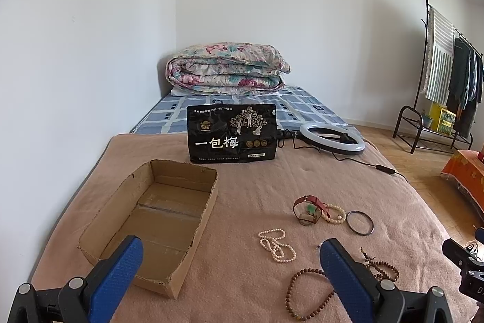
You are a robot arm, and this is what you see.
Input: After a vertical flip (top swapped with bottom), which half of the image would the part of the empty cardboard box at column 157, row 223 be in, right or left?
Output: Left
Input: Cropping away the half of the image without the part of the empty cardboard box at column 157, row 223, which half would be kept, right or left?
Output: Left
